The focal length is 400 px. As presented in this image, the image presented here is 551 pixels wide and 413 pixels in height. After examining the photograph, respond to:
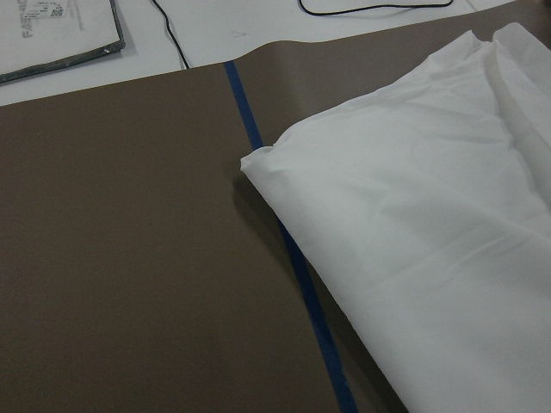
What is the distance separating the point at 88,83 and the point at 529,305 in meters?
0.539

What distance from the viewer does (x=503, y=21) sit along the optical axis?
17.01 inches

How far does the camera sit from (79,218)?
1.018ft

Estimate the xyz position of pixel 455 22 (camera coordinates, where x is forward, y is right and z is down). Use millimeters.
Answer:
(430, 193, -201)

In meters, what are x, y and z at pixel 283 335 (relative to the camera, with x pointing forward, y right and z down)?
(0.269, 0.005, 0.085)

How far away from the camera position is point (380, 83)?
0.386m

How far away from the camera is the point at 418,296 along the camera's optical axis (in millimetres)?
280

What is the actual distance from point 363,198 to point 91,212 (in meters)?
0.212

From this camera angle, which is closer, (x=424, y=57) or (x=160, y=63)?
(x=424, y=57)

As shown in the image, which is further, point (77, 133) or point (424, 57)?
point (424, 57)

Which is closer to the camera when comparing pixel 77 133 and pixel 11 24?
pixel 77 133

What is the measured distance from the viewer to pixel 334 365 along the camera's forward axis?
0.260m

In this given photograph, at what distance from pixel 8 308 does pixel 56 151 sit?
13.5 cm

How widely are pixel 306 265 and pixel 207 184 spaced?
0.104 meters

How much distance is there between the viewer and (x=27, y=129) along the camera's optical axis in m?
0.352

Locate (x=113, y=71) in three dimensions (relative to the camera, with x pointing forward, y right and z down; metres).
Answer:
(0.533, -0.217, -0.183)

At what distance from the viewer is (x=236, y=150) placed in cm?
34.4

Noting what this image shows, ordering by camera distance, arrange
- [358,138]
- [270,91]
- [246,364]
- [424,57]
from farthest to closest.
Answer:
[424,57]
[270,91]
[358,138]
[246,364]

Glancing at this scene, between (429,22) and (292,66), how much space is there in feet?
0.538

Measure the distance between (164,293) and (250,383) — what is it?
0.085m

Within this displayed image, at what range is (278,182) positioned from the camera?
293 mm

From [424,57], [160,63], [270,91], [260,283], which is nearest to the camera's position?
[260,283]

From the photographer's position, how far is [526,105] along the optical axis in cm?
36.9
